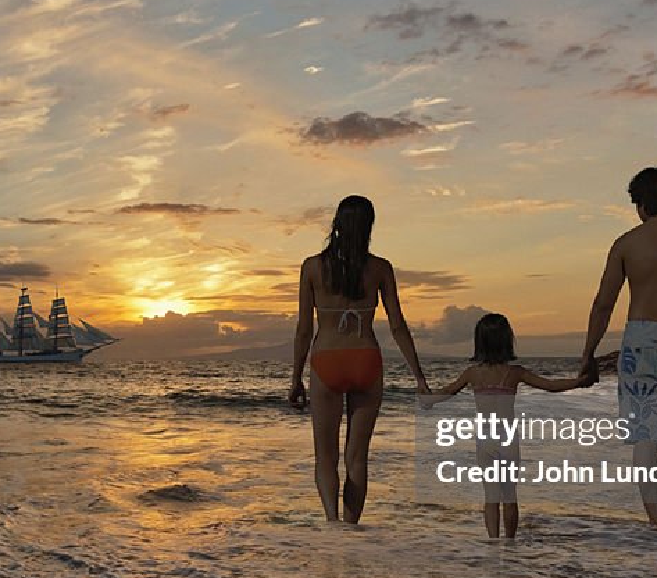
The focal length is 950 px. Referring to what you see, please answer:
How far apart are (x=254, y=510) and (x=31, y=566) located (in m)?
2.55

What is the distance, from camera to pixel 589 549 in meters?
6.72

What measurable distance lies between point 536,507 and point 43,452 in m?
8.11

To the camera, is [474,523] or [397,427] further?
[397,427]

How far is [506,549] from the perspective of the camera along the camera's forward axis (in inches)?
264

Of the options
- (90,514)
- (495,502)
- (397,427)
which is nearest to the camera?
(495,502)

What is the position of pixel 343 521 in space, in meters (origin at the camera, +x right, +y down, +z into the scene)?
(0.11, 1.82, 7.59)

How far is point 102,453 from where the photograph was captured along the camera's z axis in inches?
550

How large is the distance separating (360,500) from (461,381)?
1.27 meters

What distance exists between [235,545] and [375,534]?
1067mm

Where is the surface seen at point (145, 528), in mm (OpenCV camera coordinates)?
(-1481, 1924, 7682)

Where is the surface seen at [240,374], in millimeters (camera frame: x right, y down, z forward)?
(-7022, 6777, 75734)

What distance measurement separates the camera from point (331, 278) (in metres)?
7.19

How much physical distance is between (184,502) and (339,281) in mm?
3178

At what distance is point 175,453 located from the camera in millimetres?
14085

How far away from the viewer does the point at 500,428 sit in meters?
7.01

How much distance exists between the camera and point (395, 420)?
67.9ft

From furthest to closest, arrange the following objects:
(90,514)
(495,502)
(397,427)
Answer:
1. (397,427)
2. (90,514)
3. (495,502)

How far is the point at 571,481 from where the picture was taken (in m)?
11.0

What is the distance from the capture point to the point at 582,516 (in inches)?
323

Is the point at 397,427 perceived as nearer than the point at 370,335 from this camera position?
No

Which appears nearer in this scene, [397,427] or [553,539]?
[553,539]

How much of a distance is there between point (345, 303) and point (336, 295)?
0.29 ft
